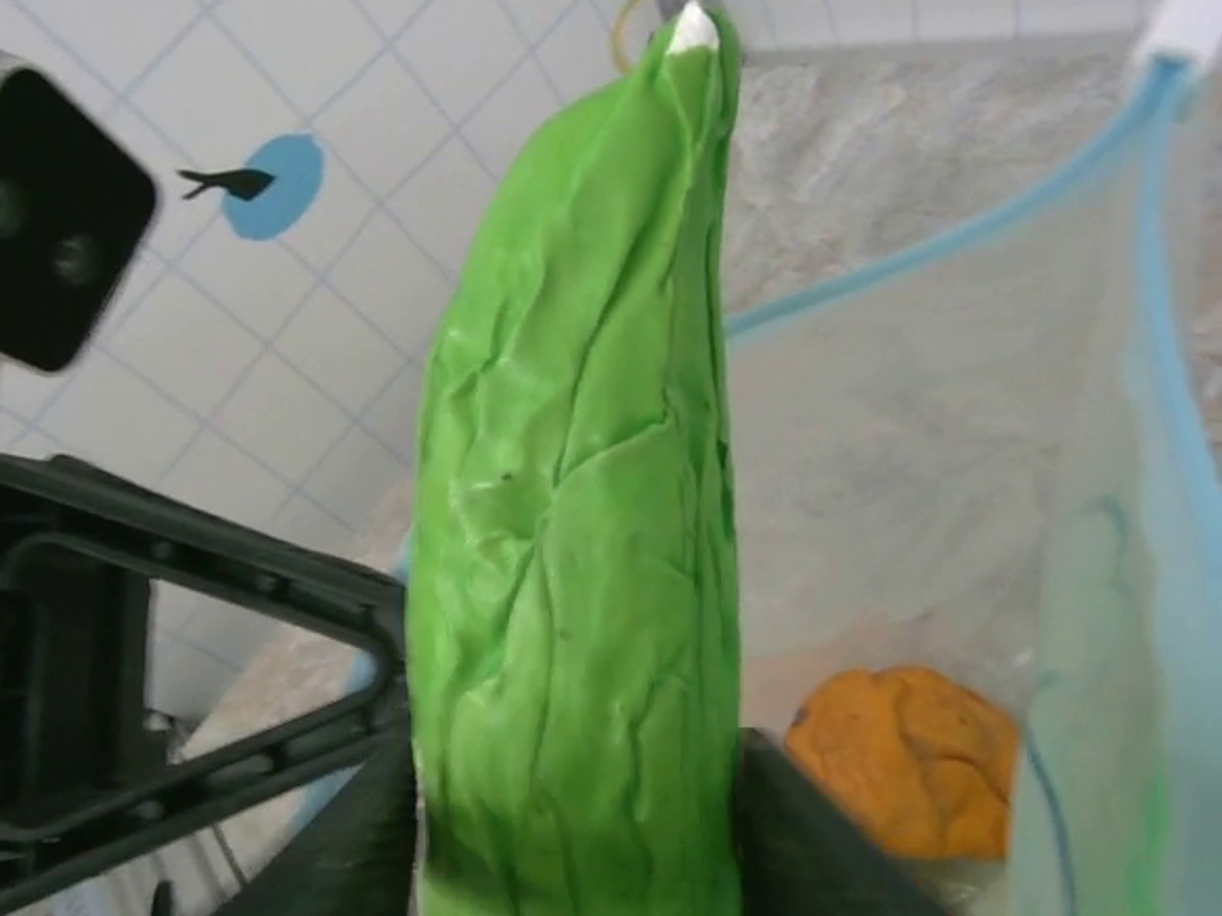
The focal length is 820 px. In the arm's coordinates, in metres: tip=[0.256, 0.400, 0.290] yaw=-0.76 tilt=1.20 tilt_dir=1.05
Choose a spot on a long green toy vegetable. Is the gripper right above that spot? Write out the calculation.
Long green toy vegetable: pixel (583, 499)
Spot straight below the gripper: (576, 776)
Offset right in the image ≈ 0.017 m
Offset up in the image ≈ 0.017 m
Image right, in the arm's axes = (cos(yaw), sin(yaw)) = (cos(-0.76), sin(-0.76)) = (0.725, -0.689)
Image up, in the arm's axes = (-sin(yaw), cos(yaw)) = (0.689, 0.725)
Move = offset right * image right + offset up * image up = 0.017 * (0.725, -0.689) + 0.017 * (0.689, 0.725) = (0.024, 0.001) m
Target = tip + move = (0.256, 0.400) + (0.024, 0.001) = (0.280, 0.401) m
Length of the move = sqrt(0.024^2 + 0.001^2) = 0.024 m
Lined up (within 0.02 m)? 0.024 >= 0.02, so no
